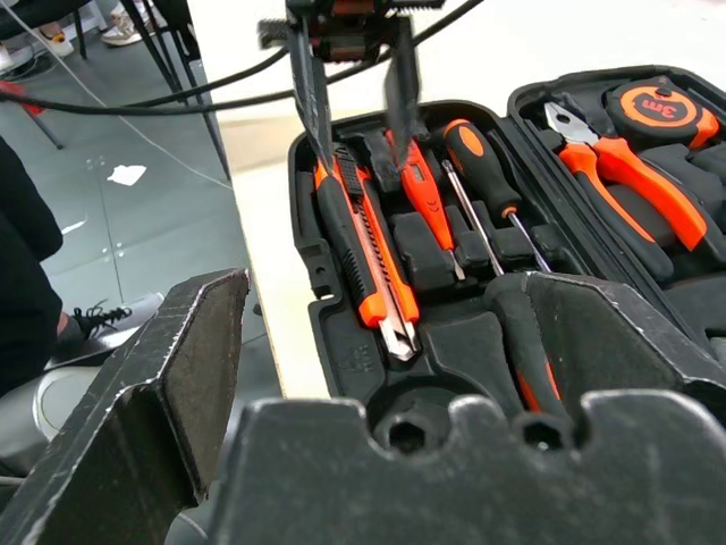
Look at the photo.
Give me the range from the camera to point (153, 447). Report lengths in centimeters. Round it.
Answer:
6 cm.
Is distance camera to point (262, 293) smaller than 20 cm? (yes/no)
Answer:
No.
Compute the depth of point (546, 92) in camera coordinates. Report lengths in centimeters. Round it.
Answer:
31 cm.
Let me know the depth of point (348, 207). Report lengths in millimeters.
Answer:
250 mm.
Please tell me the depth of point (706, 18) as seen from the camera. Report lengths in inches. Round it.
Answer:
15 in.
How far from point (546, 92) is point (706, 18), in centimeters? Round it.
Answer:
21 cm.
